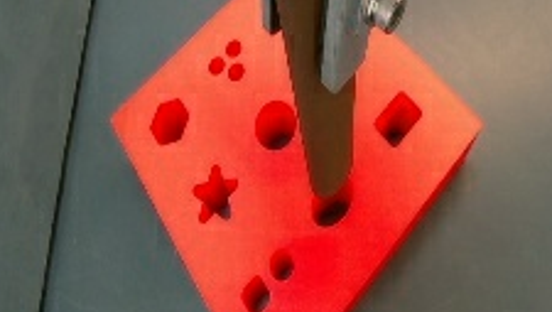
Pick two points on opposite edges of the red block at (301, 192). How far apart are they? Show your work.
True size ~ 23.0 cm
Edge pixels: (170, 61), (378, 269)
Size in the image = sqrt((378 - 170)**2 + (269 - 61)**2) = 294 px
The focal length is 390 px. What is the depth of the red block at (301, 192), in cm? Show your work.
Distance = focal length * true size / size in the image = 390 * 23.0 / 294 = 30.5 cm
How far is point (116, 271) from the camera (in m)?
0.35
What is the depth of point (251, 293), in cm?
29.5
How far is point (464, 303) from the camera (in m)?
0.30
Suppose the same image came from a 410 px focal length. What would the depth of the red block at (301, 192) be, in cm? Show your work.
Distance = focal length * true size / size in the image = 410 * 23.0 / 294 = 32.1 cm
